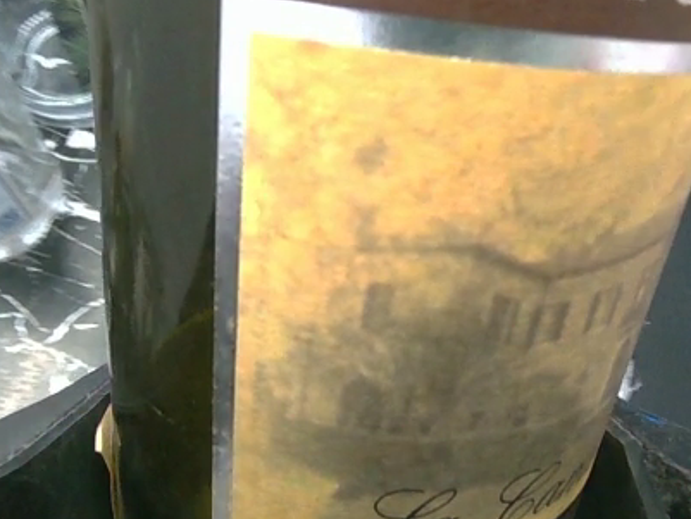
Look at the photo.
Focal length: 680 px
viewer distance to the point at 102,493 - 11 cm
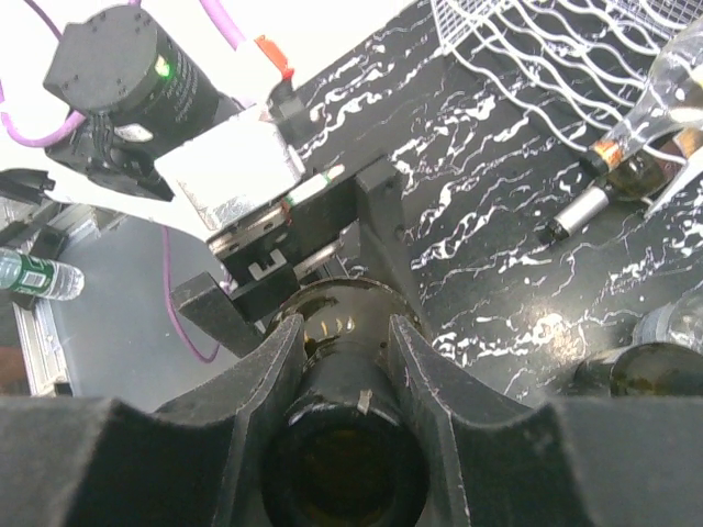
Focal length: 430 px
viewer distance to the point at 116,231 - 80 cm
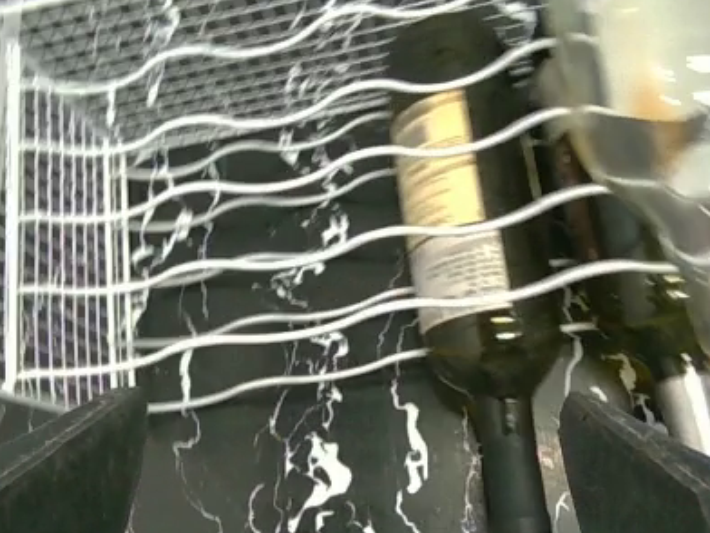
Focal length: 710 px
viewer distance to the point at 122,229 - 49 cm
